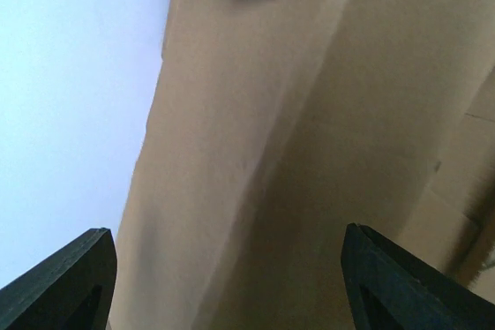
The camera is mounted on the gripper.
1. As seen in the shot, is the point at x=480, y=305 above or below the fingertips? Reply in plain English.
The point at x=480, y=305 appears below the fingertips in the shot.
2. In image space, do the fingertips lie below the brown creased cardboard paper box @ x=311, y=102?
Yes.
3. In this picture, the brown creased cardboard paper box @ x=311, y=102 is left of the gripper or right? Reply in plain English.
For the brown creased cardboard paper box @ x=311, y=102, it's right.
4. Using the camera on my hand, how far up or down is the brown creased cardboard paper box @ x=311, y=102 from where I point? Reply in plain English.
Nudge it 4.3 centimetres up.
